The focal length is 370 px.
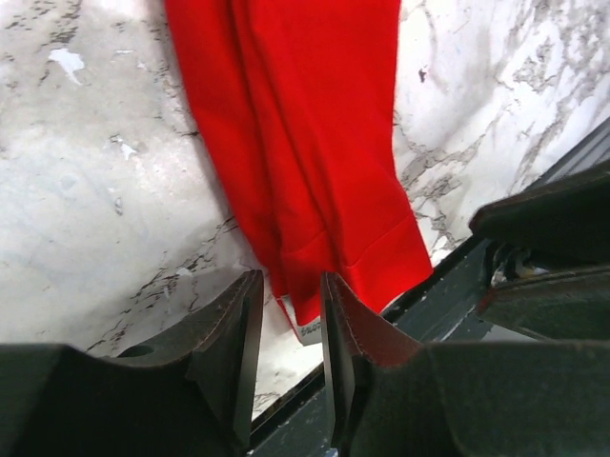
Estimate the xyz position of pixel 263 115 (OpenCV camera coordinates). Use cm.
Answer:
(-1.5, -3.9, 12.4)

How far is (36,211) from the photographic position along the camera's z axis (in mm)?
106

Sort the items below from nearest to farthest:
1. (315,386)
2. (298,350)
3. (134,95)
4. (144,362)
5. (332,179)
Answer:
(144,362)
(134,95)
(332,179)
(298,350)
(315,386)

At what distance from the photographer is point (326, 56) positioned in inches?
5.50

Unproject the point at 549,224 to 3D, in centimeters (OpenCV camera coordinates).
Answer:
(9.4, -0.3, 14.5)

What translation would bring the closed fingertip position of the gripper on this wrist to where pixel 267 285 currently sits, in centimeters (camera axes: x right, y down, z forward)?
(-1.2, 0.5, 2.5)

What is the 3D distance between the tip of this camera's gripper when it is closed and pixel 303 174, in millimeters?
42

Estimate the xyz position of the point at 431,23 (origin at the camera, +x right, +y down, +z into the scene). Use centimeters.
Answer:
(6.6, -11.3, 19.9)

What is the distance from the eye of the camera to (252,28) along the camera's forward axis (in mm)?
110

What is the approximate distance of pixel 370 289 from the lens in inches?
6.51

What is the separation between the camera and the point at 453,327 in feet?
1.098

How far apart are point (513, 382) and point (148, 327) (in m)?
0.135

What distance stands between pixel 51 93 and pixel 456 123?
223 millimetres

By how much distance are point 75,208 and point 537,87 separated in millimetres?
357

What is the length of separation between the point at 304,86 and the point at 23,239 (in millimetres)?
100

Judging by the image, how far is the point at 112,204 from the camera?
4.69 inches

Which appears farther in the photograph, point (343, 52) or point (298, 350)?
point (298, 350)

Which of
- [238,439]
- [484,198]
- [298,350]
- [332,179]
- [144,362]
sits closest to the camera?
[144,362]

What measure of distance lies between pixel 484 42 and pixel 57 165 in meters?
0.253

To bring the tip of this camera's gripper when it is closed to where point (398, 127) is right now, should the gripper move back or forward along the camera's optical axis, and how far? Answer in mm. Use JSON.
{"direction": "forward", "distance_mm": 56}

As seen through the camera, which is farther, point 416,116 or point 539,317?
point 416,116

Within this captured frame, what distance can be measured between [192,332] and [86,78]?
0.258 feet

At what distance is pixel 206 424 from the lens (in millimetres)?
65

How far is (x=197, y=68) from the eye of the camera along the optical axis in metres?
0.116

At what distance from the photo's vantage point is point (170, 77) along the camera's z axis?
0.393 feet

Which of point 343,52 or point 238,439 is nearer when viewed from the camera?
point 238,439

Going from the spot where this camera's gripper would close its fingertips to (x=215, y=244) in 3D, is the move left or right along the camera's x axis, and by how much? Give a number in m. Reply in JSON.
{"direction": "left", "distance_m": 0.030}
